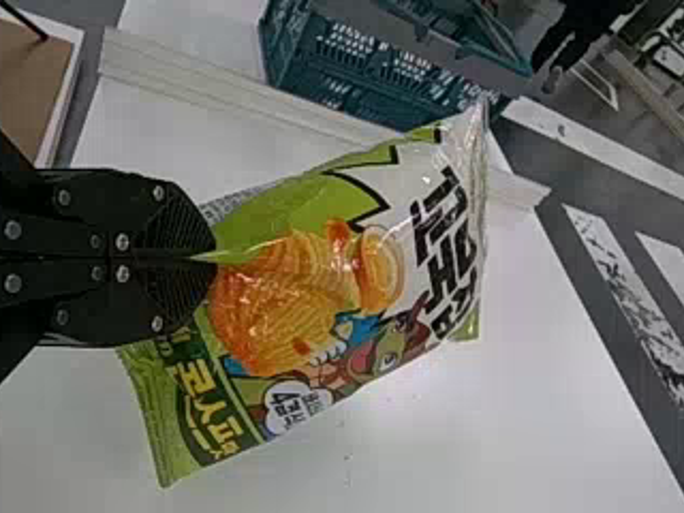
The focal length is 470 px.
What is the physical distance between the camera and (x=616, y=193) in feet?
11.098

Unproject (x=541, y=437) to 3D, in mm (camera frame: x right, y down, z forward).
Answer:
(185, 168, 422)

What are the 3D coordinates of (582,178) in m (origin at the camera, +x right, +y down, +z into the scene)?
(1.710, -0.555, 3.223)

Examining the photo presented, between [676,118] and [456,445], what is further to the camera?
[676,118]

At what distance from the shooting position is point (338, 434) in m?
0.336

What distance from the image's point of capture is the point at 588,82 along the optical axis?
541.1 centimetres

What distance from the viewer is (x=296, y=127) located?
0.531m

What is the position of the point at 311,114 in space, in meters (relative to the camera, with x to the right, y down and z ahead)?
(-0.035, -0.160, 0.523)

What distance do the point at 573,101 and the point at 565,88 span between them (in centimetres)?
25.6

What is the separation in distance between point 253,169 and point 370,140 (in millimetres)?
165

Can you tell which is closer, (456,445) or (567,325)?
(456,445)

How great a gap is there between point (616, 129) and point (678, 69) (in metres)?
4.655

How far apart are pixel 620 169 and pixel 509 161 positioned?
1693mm

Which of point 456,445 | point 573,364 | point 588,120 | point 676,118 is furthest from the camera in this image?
point 676,118

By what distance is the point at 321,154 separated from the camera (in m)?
0.533

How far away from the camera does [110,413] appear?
0.923ft

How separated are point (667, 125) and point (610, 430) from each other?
722.7cm

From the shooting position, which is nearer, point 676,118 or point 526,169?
point 526,169

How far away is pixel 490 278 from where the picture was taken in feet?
1.778

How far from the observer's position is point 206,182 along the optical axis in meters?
0.428

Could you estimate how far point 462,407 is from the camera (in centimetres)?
40.3

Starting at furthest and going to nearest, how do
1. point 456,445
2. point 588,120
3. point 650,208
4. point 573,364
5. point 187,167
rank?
point 588,120 → point 650,208 → point 573,364 → point 187,167 → point 456,445

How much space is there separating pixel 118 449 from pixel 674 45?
29.998 feet
